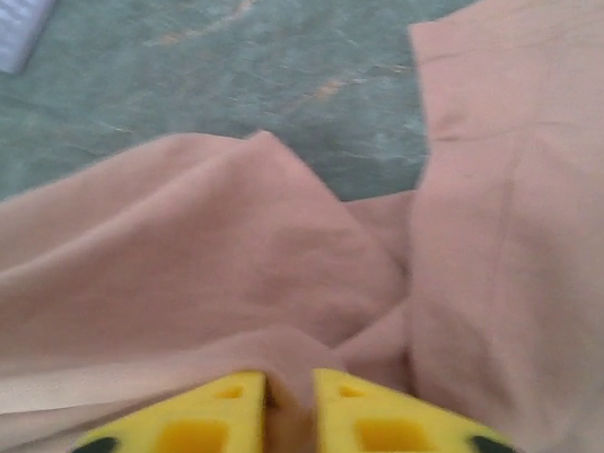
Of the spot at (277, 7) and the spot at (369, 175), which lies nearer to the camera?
spot at (369, 175)

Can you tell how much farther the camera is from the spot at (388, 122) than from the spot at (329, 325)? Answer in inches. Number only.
1.9

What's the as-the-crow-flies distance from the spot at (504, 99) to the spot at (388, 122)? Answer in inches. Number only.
2.4

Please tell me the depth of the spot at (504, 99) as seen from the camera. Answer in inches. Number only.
8.5

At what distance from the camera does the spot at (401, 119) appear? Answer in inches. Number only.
9.9

